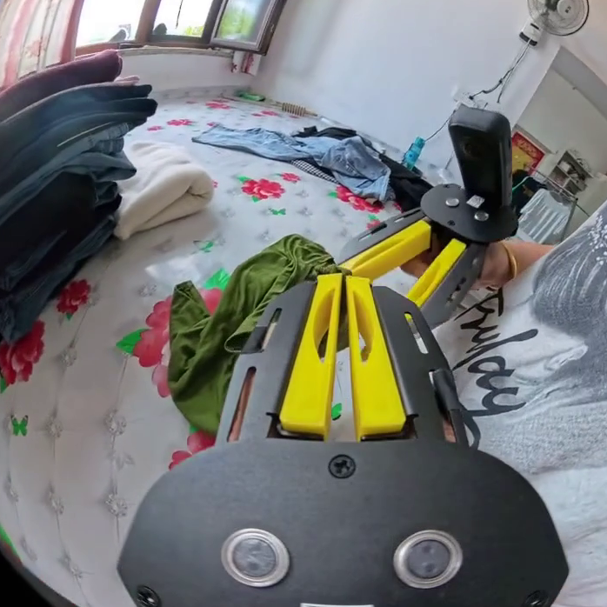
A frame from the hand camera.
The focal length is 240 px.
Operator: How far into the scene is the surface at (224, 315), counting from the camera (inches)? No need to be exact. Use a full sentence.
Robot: From where the picture was taken, the surface at (224, 315) is about 19 inches away.
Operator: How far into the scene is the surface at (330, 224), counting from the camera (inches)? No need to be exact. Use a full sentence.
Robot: From where the picture was taken, the surface at (330, 224) is about 32 inches away.
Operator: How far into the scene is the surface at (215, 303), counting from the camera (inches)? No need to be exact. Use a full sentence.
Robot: From where the picture was taken, the surface at (215, 303) is about 20 inches away.
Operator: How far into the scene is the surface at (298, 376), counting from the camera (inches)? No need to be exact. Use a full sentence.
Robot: From where the picture was taken, the surface at (298, 376) is about 3 inches away.
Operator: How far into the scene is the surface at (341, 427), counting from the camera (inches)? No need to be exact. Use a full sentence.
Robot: From where the picture was taken, the surface at (341, 427) is about 16 inches away.
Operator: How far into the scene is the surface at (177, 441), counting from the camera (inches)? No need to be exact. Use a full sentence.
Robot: From where the picture was taken, the surface at (177, 441) is about 14 inches away.
